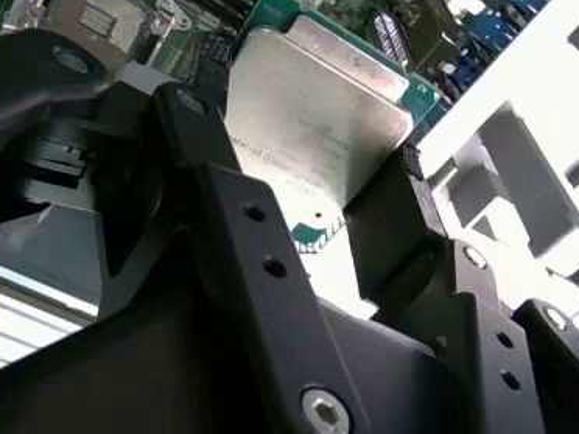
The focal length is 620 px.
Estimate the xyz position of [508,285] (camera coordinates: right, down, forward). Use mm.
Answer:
(198, 63, 568)

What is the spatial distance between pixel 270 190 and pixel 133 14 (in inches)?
12.93

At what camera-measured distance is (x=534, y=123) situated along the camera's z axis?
461mm

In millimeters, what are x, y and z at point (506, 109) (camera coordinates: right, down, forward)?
(155, -76, 454)

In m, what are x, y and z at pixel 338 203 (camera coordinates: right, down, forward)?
(0.013, -0.003, 0.161)

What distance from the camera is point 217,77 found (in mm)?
138

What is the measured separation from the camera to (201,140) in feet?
0.349

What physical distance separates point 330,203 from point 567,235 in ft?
0.771

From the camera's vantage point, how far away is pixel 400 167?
15.0 centimetres

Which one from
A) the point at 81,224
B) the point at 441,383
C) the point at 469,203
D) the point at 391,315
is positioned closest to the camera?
the point at 441,383

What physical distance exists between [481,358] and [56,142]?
78 mm

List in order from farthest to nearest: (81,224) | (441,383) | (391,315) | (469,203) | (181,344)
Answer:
(469,203)
(81,224)
(391,315)
(441,383)
(181,344)

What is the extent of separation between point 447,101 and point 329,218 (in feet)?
0.506

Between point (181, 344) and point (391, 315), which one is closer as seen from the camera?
point (181, 344)

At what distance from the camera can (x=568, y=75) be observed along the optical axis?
0.439 meters

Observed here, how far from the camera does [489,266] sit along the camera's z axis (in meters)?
0.132

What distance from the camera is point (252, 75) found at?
14.0 cm

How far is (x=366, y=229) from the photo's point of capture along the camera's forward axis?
0.154 metres

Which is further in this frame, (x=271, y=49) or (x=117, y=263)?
(x=271, y=49)

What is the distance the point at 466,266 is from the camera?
12.5cm

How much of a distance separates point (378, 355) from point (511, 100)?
397 millimetres

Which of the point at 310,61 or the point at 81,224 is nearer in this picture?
the point at 310,61

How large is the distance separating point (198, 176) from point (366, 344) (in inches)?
1.42
